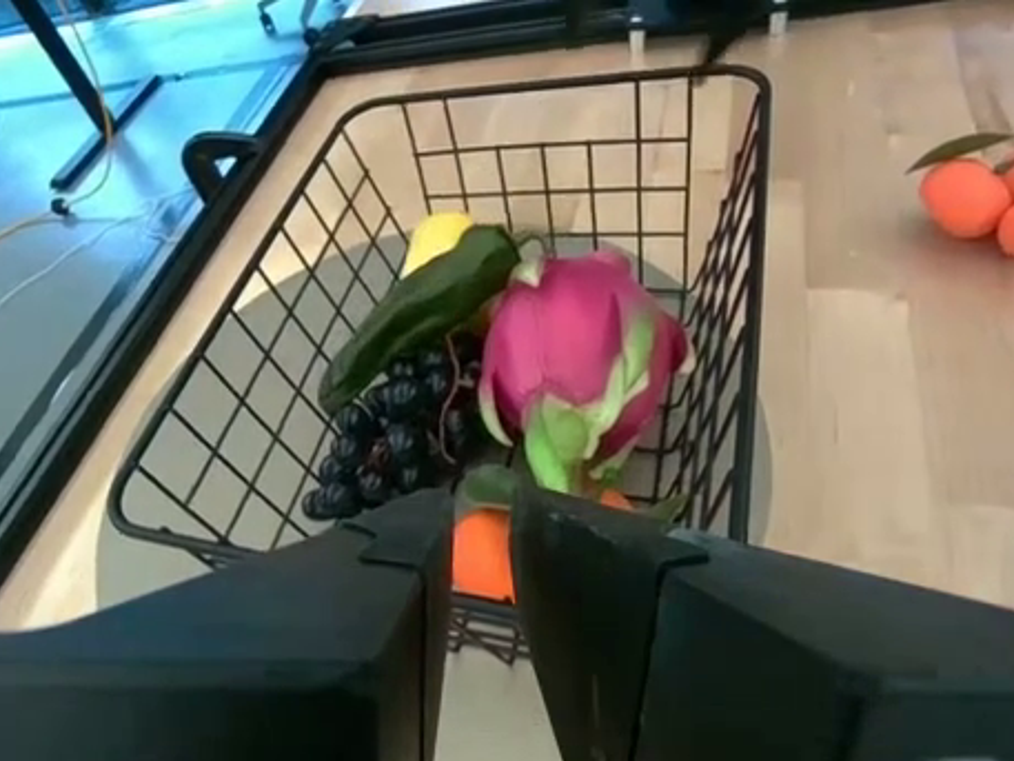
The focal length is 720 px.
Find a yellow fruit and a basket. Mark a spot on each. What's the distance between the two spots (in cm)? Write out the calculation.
Yellow fruit: at (438, 229), depth ≈ 41.9 cm
Basket: at (245, 442), depth ≈ 46.6 cm
Gap across the image ≈ 17.7 cm
Depth gap = 46.6 - 41.9 = 4.7 cm
Straight-line distance = √(gap across the image² + depth gap²) = √(17.7² + 4.7²) = 18.3 cm
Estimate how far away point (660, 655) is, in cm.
6.4
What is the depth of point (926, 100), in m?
0.510
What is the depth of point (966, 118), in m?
0.486
